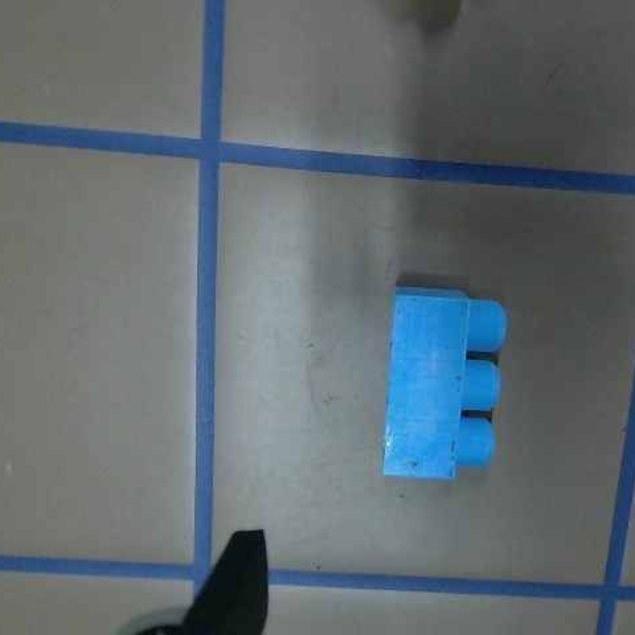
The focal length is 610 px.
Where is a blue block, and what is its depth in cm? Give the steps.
Pixel: (439, 398)
Endpoints: (438, 478), (452, 290)
Size in the image = √((452 - 438)² + (478 - 290)²) = 189 px
Physical size ≈ 9.7 cm
Distance = focal length × physical size / size in the image = 610 × 9.7 / 189 = 31.3 cm
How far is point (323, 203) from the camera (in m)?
0.319
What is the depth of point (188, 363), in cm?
33.3
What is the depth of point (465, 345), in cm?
30.5
